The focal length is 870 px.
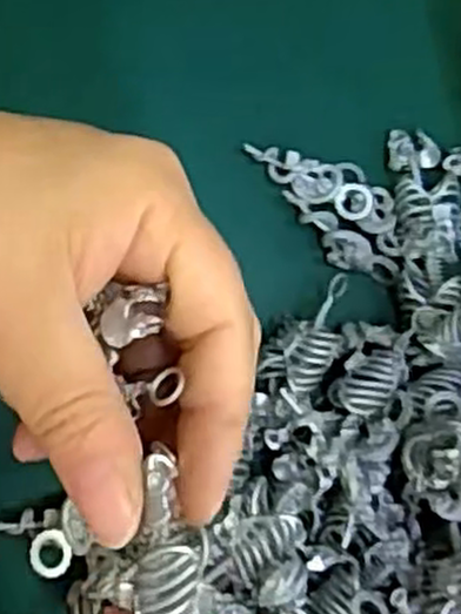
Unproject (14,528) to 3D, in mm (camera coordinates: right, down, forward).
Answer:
(-67, 67, 278)

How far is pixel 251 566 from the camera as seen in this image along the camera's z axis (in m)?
0.272

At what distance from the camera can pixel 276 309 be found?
0.309 meters

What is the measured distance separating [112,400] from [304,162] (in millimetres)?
139

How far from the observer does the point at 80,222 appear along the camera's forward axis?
0.606 feet

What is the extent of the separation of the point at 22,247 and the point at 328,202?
5.73 inches

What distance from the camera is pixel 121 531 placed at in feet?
0.621

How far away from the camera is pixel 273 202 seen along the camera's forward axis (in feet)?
1.006

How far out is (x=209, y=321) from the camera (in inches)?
7.67

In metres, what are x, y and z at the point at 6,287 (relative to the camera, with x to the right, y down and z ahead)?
(-0.046, -0.004, 0.179)

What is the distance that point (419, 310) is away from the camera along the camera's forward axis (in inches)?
11.52

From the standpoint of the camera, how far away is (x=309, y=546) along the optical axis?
28.7cm

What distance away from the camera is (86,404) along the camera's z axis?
0.618 ft

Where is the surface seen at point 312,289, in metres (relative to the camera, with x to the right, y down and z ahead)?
(0.027, -0.007, 0.307)
